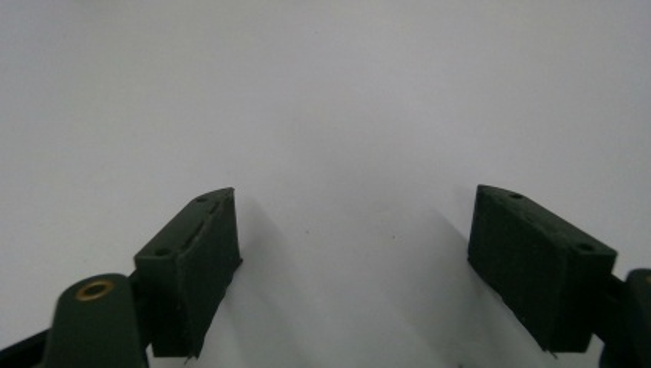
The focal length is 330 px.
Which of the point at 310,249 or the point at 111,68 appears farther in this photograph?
the point at 111,68

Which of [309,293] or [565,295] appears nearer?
[565,295]

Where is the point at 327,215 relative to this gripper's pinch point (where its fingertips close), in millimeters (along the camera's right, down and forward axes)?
(-8, 6, 24)

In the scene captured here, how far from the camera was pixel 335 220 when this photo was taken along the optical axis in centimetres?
13.6

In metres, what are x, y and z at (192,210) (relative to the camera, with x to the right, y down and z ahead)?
(-0.033, 0.007, 0.084)

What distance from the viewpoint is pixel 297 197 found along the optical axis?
0.139 m

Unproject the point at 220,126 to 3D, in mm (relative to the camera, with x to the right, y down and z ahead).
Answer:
(-47, -26, 151)

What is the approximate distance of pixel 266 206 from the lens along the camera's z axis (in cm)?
13.8

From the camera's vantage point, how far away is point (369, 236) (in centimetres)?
13.3

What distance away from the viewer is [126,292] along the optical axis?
62 mm

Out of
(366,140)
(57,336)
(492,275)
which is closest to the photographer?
(57,336)

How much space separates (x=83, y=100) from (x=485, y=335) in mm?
201

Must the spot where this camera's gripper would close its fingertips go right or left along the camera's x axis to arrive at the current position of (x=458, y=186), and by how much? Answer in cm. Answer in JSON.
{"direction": "right", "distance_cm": 4.7}

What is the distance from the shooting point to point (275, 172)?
14.3 cm

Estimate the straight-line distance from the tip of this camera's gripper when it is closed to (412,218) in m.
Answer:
0.036

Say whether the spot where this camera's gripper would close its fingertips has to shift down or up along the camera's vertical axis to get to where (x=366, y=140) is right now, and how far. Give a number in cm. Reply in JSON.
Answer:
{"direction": "up", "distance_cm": 2.6}

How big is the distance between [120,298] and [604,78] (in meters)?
0.205

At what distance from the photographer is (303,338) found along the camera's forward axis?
0.122 metres

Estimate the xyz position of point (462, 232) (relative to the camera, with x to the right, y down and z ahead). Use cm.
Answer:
(5.5, 1.9, 13.3)

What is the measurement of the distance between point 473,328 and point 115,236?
0.476 ft

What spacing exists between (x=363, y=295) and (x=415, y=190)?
47 millimetres

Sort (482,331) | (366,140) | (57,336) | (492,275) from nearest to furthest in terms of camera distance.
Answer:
(57,336) < (492,275) < (482,331) < (366,140)

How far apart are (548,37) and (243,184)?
0.165 metres

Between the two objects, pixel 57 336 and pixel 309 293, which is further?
pixel 309 293

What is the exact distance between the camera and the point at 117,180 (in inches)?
5.68

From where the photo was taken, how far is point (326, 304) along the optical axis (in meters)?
0.126

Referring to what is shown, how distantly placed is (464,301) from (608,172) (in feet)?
0.276
